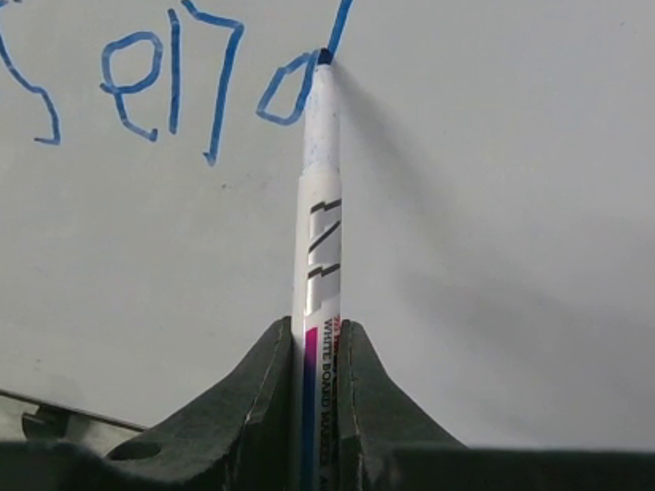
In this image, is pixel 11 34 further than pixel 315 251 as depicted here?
Yes

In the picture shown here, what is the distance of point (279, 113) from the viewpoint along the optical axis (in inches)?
6.99

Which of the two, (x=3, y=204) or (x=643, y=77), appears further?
(x=3, y=204)

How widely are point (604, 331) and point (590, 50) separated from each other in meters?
0.10

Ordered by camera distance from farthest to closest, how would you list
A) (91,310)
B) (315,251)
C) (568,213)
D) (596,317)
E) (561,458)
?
(91,310) → (596,317) → (568,213) → (315,251) → (561,458)

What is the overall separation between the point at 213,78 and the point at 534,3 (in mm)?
87

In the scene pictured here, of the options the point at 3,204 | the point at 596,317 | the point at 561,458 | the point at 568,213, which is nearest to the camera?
the point at 561,458

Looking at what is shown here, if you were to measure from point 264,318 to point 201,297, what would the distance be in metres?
0.03

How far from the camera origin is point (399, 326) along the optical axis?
0.23 meters

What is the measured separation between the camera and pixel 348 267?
21.4cm

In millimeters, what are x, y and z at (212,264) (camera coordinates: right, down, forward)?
(-43, 7, 230)

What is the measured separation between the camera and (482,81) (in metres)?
0.16

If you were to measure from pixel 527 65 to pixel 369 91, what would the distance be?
4.0 centimetres

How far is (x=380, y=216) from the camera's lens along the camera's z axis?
0.640 ft

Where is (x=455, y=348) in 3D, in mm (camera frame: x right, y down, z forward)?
(48, 39, 229)

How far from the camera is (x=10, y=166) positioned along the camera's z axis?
0.720ft

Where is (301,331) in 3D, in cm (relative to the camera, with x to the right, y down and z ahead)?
(-0.5, 1.7, 12.5)

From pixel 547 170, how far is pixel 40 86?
0.502 ft

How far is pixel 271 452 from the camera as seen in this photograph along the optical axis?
0.09 m

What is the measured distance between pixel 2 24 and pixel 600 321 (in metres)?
0.21

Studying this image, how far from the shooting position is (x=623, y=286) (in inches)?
7.51

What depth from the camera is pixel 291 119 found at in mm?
178

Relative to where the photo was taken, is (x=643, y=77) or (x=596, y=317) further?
(x=596, y=317)
